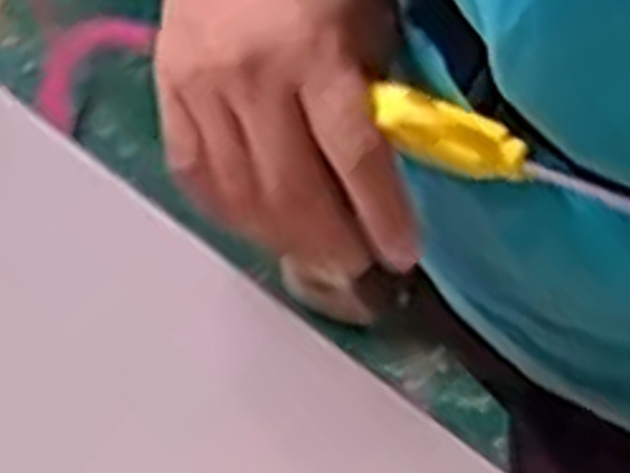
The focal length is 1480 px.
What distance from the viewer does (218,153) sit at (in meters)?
0.522

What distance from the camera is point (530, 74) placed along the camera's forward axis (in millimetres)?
439

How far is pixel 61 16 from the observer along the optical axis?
1644mm

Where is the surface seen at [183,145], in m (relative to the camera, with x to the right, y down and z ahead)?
(-0.047, -0.032, 0.535)

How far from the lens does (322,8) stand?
50.8 cm

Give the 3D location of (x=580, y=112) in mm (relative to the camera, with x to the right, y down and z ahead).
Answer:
(80, -37, 447)

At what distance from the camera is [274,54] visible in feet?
1.668

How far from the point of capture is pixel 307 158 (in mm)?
514

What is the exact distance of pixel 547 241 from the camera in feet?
1.677

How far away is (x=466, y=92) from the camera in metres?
0.504

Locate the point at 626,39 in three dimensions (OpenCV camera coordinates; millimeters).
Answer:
(86, -54, 409)

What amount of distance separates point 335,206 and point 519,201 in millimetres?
65

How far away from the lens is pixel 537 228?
513 mm

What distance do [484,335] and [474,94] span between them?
196mm
